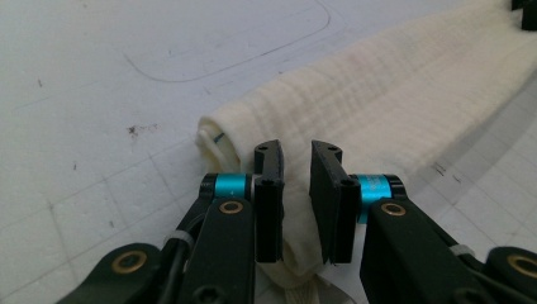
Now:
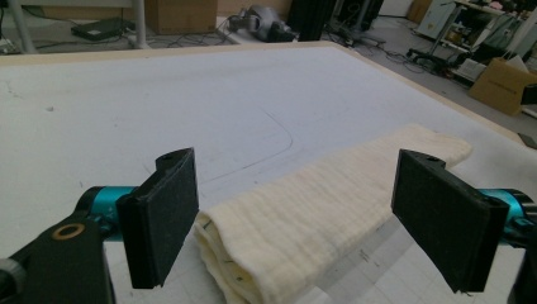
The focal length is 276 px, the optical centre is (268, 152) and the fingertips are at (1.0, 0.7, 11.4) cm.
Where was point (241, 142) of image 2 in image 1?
[259, 22]
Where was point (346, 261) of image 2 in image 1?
[416, 179]
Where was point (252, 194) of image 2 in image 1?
[279, 84]
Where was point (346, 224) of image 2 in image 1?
[416, 136]
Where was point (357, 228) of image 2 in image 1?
[436, 139]
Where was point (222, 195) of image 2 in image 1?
[233, 91]
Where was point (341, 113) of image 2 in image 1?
out of view
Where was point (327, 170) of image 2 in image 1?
[388, 51]
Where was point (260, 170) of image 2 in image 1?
[285, 57]
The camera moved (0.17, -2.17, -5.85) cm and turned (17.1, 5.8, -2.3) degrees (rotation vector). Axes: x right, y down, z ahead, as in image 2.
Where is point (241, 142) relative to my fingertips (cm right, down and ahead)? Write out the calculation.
Match in image 1: (259, 22)
Lens distortion: small
Corrected for the turn = (259, 22) rotated by (-17.1, -5.8, 2.3) degrees = (236, 111)
Shift in y = 111 - 142 = -31 px
Pixels from centre = 111 - 152 = -41 px
Depth = (focal length × move down - pixels from centre × move ahead) / shift = (276 × (-2.17) - (-41) × (-5.85)) / (-31) = (-598.92 - 239.85) / (-31) = -838.77 / (-31) = 27.1 cm
Right of the camera = (x - centre x) × depth / focal length = (241 - 268) × 27.1 / 276 = -2.7 cm
Down from the camera = (y - centre y) × depth / focal length = (142 - 152) × 27.1 / 276 = -1.0 cm
Offset = (right, down, depth) - fingertips = (-2.7, -1.0, 27.1) - (1.0, 0.7, 11.4) = (-3.7, -1.7, 15.7) cm
Between the fingers? no
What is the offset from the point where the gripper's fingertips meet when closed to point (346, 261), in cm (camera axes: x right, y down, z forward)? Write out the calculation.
Match in image 1: (416, 179)
Lens distortion: small
Corrected for the turn = (416, 179) rotated by (-17.1, -5.8, 2.3) degrees = (389, 270)
Shift in x = 389 - 346 = 43 px
Pixels from centre = 389 - 268 = 121 px
Depth = (focal length × move right - pixels from centre × move ahead) / shift = (276 × 0.17 - 121 × (-5.85)) / 43 = (46.92 - (-707.85)) / 43 = 754.77 / 43 = 17.6 cm
Right of the camera = (x - centre x) × depth / focal length = (346 - 268) × 17.6 / 276 = 5.0 cm
Down from the camera = (y - centre y) × depth / focal length = (261 - 152) × 17.6 / 276 = 7.0 cm
Offset = (right, down, depth) - fingertips = (5.0, 7.0, 17.6) - (1.0, 0.7, 11.4) = (4.0, 6.3, 6.2) cm
Between the fingers? no
